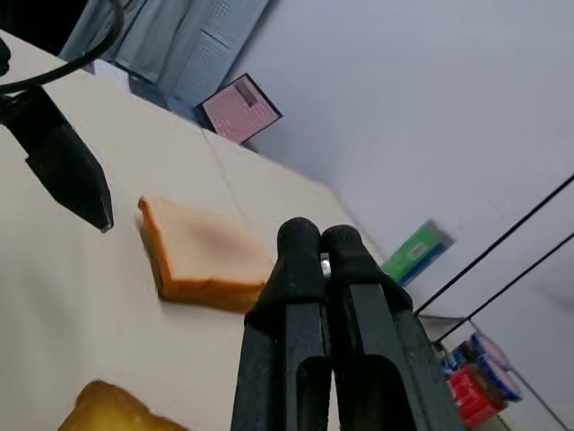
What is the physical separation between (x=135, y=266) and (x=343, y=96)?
771 mm

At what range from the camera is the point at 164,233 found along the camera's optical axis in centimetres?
30.1

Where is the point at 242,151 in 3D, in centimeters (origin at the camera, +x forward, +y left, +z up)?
(70.2, 7.9, 12.7)

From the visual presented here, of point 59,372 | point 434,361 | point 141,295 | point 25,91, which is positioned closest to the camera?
point 434,361

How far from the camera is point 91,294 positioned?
0.248 metres

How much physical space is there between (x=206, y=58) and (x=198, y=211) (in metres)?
1.122

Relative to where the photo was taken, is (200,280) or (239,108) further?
(239,108)

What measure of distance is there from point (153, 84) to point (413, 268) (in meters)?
1.102

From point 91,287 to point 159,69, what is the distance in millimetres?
1160

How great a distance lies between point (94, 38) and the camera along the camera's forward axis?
113.6 centimetres

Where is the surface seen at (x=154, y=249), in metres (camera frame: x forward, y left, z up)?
(0.295, 0.107, -0.029)

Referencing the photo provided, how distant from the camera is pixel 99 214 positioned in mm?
176

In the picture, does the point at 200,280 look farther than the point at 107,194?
Yes

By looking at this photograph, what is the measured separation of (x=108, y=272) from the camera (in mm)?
273

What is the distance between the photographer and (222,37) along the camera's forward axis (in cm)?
129.0

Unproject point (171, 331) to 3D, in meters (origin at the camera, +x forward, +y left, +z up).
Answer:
(0.268, 0.084, -0.089)

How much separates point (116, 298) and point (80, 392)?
3.06 inches

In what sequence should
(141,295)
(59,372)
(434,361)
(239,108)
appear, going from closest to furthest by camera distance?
(434,361) < (59,372) < (141,295) < (239,108)

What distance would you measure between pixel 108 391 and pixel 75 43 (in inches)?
49.64

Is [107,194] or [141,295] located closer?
[107,194]

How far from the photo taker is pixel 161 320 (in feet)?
0.885

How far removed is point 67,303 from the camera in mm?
232

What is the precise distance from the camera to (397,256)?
0.580 meters
